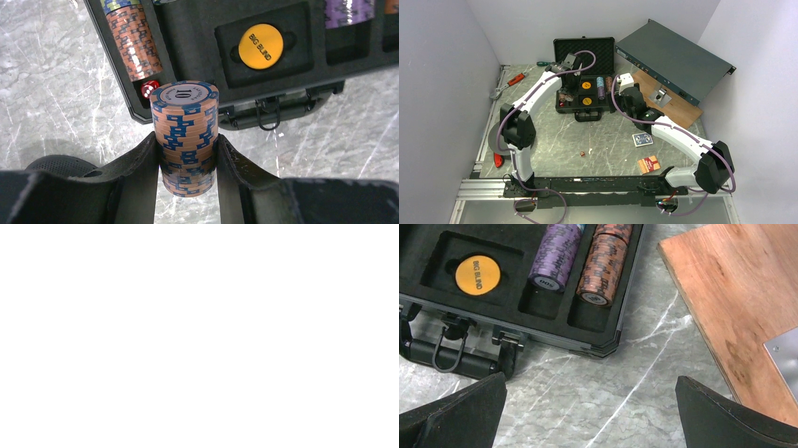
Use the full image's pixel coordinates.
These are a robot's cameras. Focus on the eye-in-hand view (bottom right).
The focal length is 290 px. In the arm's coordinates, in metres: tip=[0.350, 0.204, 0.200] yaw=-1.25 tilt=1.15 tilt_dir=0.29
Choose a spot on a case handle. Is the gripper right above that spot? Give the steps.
Case handle: at (444, 356)
Spot straight below the gripper: (586, 407)
Gap right in the image ≈ -0.150 m
Gap up in the image ≈ 0.050 m
Image right, in the arm's axes = (cos(yaw), sin(yaw)) = (cos(-1.25), sin(-1.25)) = (0.315, -0.949)
Image up, in the arm's axes = (-sin(yaw), cos(yaw)) = (0.949, 0.315)
Move = gap right · image right + gap up · image up = -0.150 · (0.315, -0.949) + 0.050 · (0.949, 0.315) = (0.000, 0.158) m
Goal = tip + move = (0.350, 0.204) + (0.000, 0.158) = (0.350, 0.362) m
Distance to move = √(0.000² + 0.158²) = 0.158 m
Lined up (within 0.02 m)? 0.158 ≥ 0.02, so no
